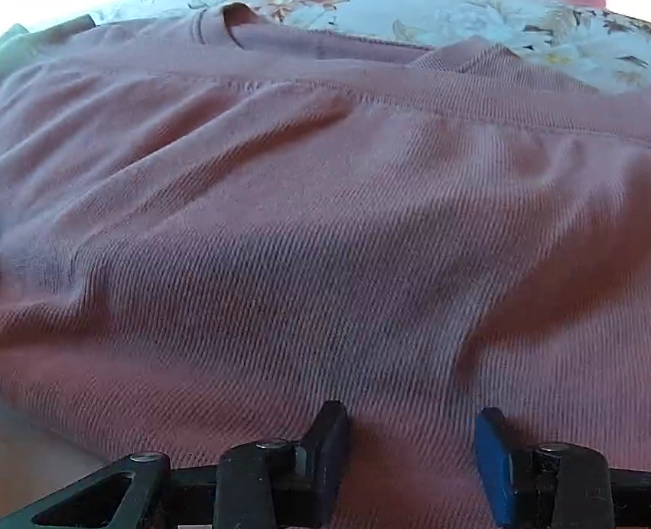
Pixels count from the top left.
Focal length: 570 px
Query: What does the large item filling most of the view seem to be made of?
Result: Soft ribbed knit fabric
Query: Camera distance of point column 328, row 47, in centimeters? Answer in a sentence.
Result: The estimated depth of point column 328, row 47 from the camera is 32.7 centimetres.
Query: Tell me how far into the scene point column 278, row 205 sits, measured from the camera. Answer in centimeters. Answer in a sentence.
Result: In this image, the depth of point column 278, row 205 is roughly 18.9 centimetres.
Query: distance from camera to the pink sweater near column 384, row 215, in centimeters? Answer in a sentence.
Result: Seen from the camera, the pink sweater near column 384, row 215 lies at a depth of 17.5 centimetres.
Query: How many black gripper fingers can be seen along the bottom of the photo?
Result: There are two black gripper fingers.
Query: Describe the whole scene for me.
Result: A dusty pink ribbed knit garment is spread out and fills most of the view, with soft folds and shadows across it. Behind it is a pale fabric with a floral pattern, and two black gripper fingers reach in from the bottom edge.
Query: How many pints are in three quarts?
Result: There are six pints in three quarts.
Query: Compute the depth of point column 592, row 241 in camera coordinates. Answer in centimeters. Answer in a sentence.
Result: Looking through the camera, point column 592, row 241 is about 18.1 centimetres away.
